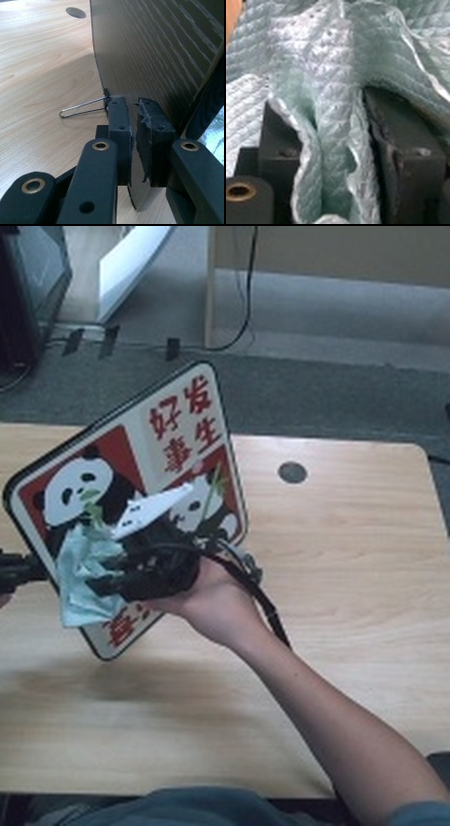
> What is the distance between the camera and the cloth near 394,35 (cm)? Reply in plain English.
Around 8.3 cm.
> Camera distance of pixel 308,219 (cm)? Reply in plain English.
Roughly 8.0 cm from the viewpoint.
> camera to pixel 371,199 distance pls
Use cm. Reply in plain English.
Close to 8.2 cm.
> For this image, determine the depth of pixel 244,123. Use cm. Reply in plain English.
Estimated at 9.6 cm.
